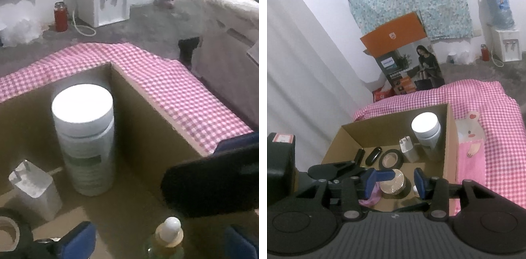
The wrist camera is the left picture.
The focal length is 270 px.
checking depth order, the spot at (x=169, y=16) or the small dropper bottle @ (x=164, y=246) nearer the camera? small dropper bottle @ (x=164, y=246)
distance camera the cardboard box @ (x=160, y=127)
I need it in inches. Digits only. 8.6
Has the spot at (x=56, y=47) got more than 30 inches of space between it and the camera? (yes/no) yes
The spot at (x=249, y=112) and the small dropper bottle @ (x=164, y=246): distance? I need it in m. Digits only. 0.594
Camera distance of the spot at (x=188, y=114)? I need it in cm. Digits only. 35.6
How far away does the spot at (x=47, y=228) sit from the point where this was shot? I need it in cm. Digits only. 25.5
